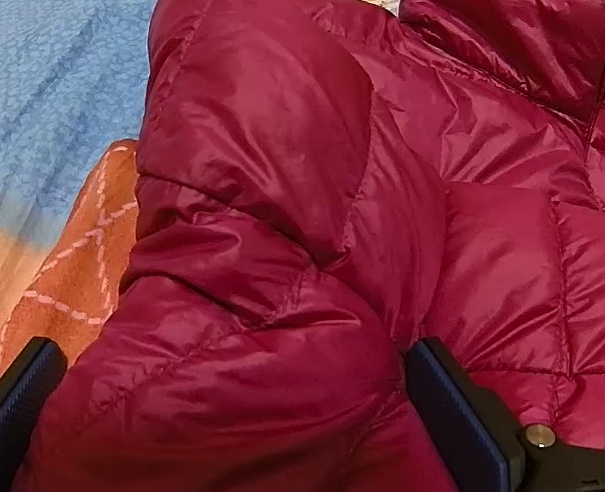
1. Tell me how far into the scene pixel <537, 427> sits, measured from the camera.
Maybe 0.073 m.
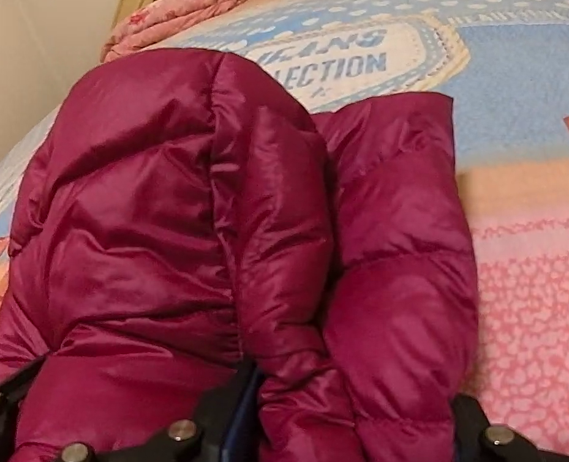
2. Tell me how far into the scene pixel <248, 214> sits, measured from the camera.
Maybe 0.112 m.
